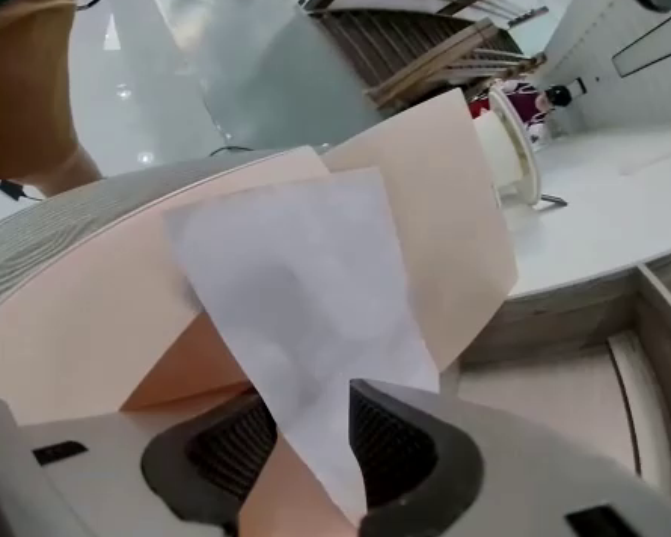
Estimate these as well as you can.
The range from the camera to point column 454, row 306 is 289 millimeters.
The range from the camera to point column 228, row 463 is 60 millimeters.
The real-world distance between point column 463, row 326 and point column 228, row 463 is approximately 326 millimeters.
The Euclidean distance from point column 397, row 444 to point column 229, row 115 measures 1296 millimeters.
